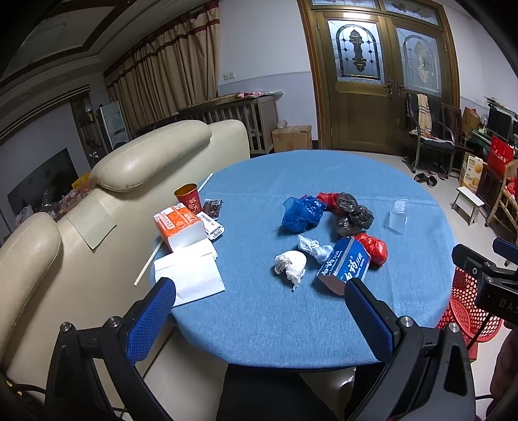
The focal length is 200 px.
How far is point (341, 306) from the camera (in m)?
0.277
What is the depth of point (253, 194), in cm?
60.3
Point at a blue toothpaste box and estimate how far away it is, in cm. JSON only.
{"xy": [344, 265], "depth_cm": 28.2}
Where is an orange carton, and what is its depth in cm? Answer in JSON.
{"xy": [179, 227], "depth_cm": 39.5}
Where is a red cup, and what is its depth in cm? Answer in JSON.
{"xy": [188, 196], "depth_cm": 51.2}
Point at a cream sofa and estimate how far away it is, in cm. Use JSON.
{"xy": [113, 181], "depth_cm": 43.5}
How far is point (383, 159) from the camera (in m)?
2.132
